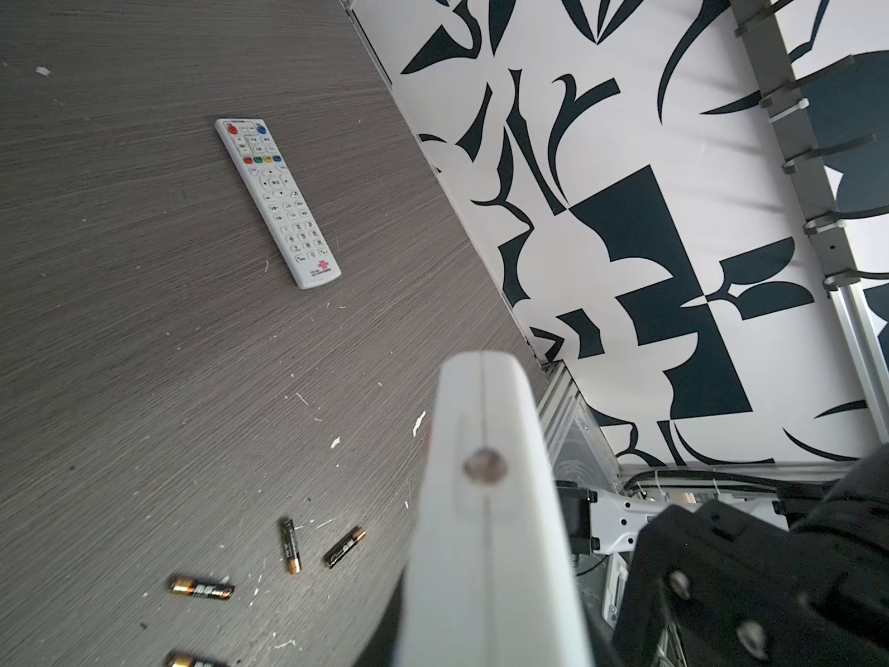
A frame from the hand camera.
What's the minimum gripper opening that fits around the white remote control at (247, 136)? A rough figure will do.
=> I'd say 5 centimetres.
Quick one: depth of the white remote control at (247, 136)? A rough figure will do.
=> The camera is 40 centimetres from the white remote control at (247, 136).
